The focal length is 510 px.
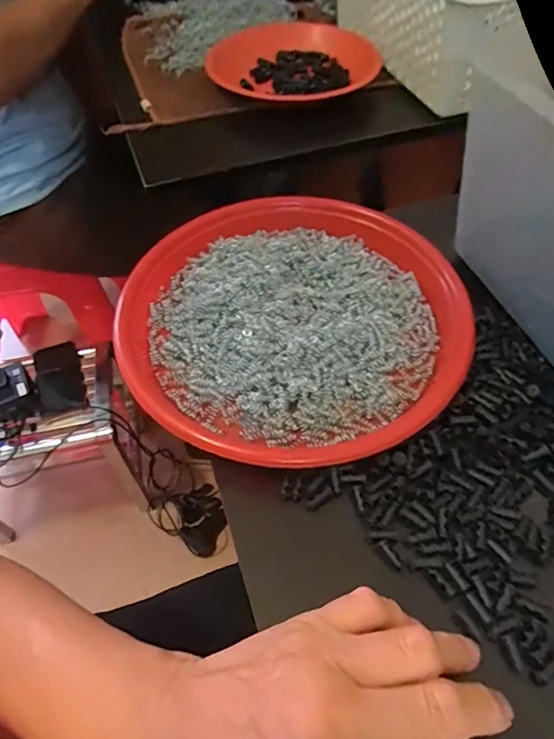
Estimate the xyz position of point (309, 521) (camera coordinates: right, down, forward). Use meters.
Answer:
(0.019, 0.090, 0.299)

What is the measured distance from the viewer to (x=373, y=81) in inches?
22.53

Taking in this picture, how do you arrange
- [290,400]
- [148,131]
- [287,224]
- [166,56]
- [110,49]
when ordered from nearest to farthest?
[290,400], [287,224], [148,131], [166,56], [110,49]

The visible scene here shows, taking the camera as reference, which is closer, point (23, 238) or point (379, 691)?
point (379, 691)

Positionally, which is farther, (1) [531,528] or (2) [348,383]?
(2) [348,383]

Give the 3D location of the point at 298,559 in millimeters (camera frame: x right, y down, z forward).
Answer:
(12, 109, 293)

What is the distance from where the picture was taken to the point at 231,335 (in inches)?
13.83

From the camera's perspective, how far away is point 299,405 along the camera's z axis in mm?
323

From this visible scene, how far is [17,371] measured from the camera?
842mm

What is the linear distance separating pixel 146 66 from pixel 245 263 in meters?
0.415

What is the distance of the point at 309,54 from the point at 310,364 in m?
0.487

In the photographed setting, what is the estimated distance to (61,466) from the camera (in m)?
1.067

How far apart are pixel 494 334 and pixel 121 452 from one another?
2.831 feet

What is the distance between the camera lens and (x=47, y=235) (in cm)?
81.9

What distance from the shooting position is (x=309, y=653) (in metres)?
0.206

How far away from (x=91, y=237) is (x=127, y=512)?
0.576m

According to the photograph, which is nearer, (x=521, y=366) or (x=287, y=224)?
(x=521, y=366)

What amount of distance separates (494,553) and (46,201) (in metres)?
0.777

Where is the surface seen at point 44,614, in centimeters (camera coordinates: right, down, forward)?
(-11.3, 11.9, 25.0)

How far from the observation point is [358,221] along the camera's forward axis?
420mm

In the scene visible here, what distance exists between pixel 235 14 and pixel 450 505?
0.682 m

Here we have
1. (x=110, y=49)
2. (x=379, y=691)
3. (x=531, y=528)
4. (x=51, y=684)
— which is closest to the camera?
(x=379, y=691)

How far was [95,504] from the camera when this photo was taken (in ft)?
3.586
